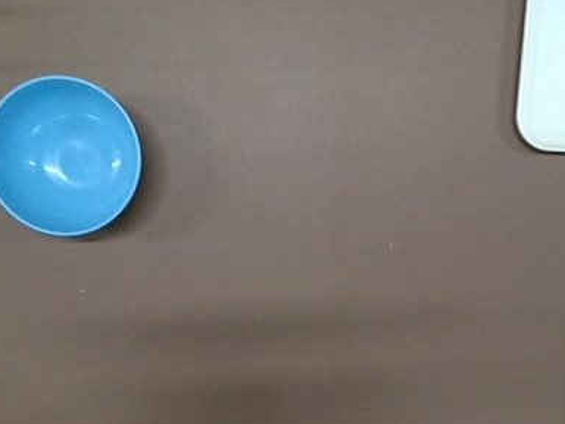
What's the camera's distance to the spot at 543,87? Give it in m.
The depth is 0.549 m.
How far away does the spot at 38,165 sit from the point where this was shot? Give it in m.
Roughly 0.533 m from the viewpoint.
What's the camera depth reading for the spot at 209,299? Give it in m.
About 0.554 m.
